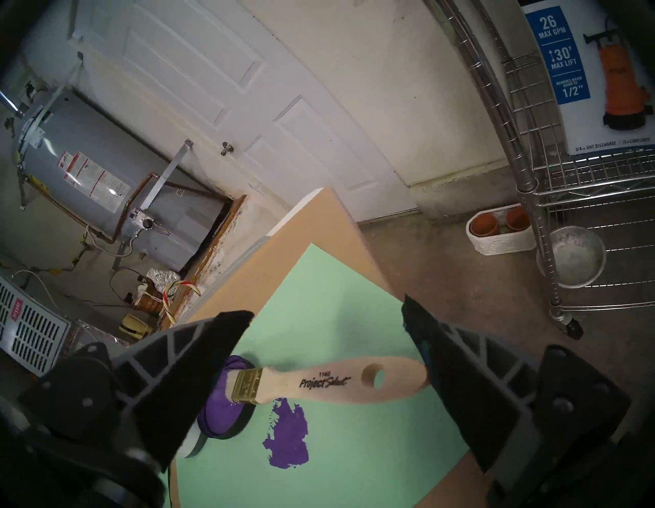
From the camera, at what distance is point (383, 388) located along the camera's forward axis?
124mm

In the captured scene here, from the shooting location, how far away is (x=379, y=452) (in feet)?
0.357

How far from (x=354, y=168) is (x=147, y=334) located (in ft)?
5.076

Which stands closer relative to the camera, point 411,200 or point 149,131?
point 411,200

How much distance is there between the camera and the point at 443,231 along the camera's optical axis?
1096 mm

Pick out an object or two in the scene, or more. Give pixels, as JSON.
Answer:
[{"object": "brush", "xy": [318, 384]}]

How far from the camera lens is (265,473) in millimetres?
143

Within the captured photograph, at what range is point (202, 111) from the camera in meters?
1.181

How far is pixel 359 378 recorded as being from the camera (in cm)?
13.3

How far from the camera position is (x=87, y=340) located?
1.109 m

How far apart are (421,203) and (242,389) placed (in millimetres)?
1076

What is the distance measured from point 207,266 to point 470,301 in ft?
4.456

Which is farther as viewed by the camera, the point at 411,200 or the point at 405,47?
the point at 411,200

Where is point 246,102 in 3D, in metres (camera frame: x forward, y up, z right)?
(1.048, 0.643, -0.350)

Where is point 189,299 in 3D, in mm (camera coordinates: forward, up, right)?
(1337, -291, -761)

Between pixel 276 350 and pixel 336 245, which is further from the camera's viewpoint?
pixel 336 245

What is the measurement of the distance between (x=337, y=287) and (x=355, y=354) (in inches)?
2.36

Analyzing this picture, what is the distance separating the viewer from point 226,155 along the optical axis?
142.2 centimetres
